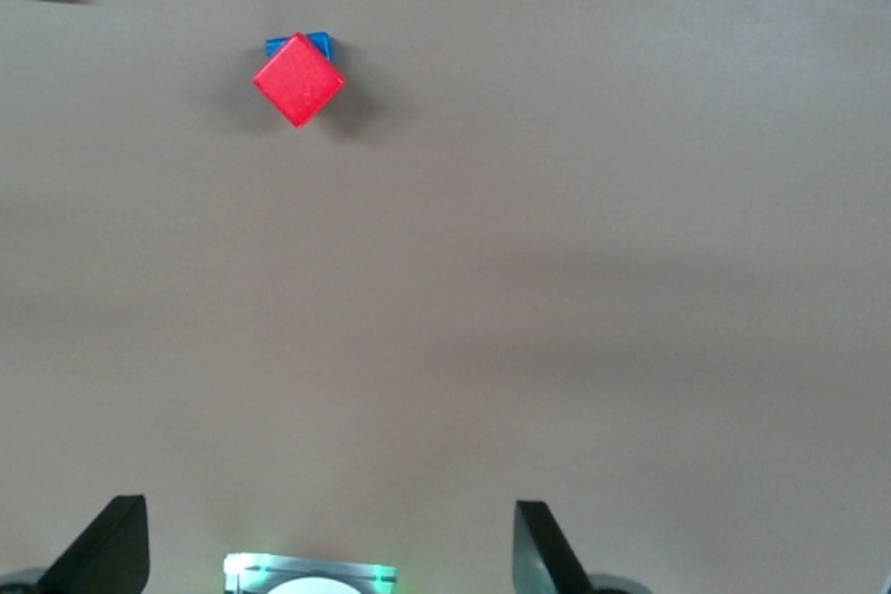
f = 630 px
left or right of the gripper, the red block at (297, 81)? left
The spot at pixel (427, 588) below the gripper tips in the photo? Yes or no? Yes
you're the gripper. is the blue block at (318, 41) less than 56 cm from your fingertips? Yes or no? Yes
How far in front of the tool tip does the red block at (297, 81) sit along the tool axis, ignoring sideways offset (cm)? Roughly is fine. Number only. 31
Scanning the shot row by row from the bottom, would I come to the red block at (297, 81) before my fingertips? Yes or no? No
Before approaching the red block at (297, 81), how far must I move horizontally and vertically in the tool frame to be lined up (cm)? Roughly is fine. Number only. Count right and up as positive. (-5, 18)
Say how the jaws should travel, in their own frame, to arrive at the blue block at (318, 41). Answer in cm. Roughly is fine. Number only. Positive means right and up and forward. (-3, 21, 35)
